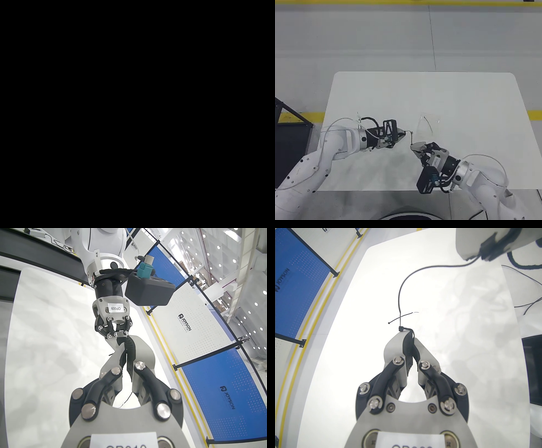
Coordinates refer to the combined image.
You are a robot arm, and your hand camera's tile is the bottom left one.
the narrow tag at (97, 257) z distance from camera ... 6 inches.
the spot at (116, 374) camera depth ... 3 inches.
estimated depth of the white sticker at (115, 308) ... 8 inches.
